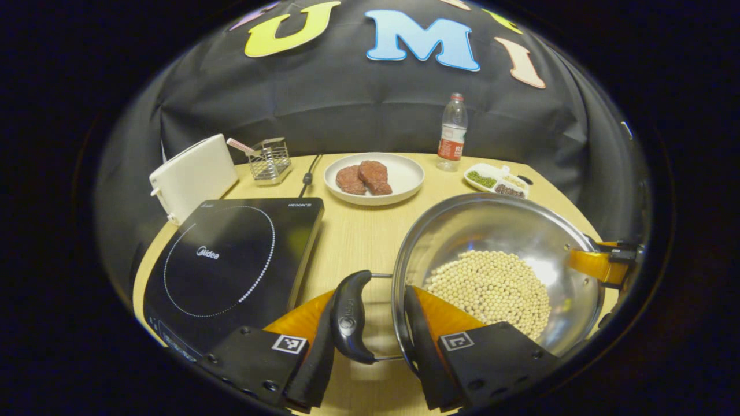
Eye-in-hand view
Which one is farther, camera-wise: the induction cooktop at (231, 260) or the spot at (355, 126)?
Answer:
spot at (355, 126)
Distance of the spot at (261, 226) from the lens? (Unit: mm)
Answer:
222
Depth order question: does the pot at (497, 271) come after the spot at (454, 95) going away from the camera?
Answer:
no
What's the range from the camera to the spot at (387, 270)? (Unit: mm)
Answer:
229
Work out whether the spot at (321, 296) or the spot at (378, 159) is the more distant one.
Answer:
spot at (378, 159)
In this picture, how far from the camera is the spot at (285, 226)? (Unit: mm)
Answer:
224
